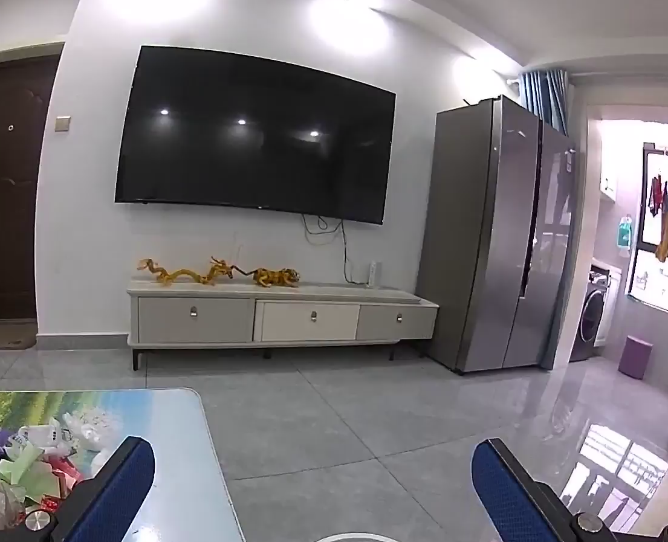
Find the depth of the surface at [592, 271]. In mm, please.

2721 mm.

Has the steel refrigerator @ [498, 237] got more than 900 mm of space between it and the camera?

Yes.

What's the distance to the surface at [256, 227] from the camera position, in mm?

2050 mm.

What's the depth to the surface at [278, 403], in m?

1.522 m.

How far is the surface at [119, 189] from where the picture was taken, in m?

1.638 m.

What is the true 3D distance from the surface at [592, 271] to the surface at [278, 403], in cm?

286.7 cm.

